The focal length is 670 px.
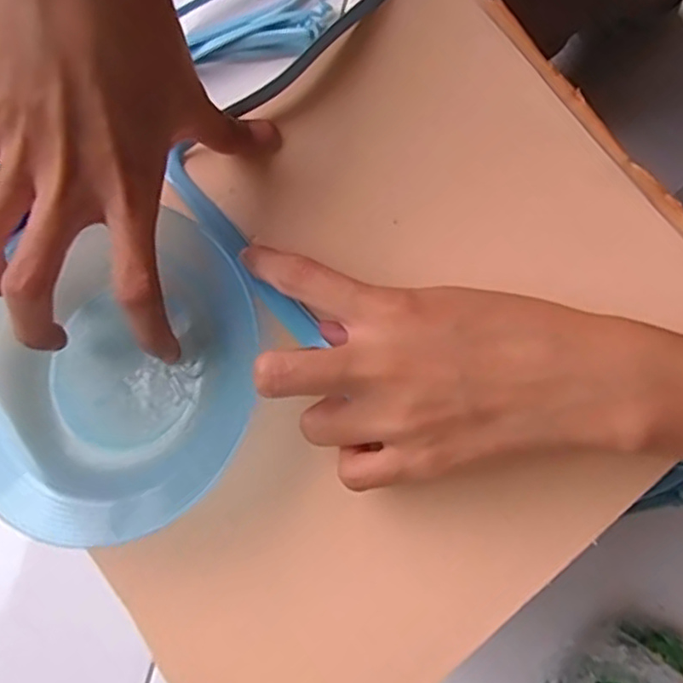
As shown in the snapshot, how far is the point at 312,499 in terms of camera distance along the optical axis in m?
0.289

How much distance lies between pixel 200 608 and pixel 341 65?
24.0 centimetres

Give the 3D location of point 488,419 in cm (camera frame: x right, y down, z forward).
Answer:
(5.3, 2.7, 24.1)

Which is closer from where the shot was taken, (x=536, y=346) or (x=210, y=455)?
(x=536, y=346)

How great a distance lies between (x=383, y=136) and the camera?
0.971ft

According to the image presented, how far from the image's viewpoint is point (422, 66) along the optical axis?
29.5cm

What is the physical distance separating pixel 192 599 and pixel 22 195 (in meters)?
0.169

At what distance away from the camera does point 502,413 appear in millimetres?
240

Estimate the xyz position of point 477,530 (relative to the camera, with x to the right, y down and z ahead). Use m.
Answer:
(0.056, 0.076, 0.283)

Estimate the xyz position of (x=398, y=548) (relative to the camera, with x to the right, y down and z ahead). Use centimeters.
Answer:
(2.4, 8.3, 28.4)

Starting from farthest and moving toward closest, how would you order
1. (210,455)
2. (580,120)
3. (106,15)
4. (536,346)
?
(580,120) > (210,455) > (536,346) > (106,15)

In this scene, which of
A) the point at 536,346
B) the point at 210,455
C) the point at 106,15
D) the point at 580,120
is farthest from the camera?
the point at 580,120

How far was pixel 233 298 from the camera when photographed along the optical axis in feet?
0.906

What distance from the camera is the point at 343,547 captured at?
285mm

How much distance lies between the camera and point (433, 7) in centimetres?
29.3

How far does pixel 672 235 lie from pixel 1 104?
0.270 m

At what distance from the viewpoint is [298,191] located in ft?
0.974

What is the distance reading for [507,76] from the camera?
0.294 metres

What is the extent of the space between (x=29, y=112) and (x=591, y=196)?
226mm

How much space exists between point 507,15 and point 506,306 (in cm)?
14.3

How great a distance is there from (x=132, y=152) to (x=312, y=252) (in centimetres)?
9.0

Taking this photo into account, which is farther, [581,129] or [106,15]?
[581,129]
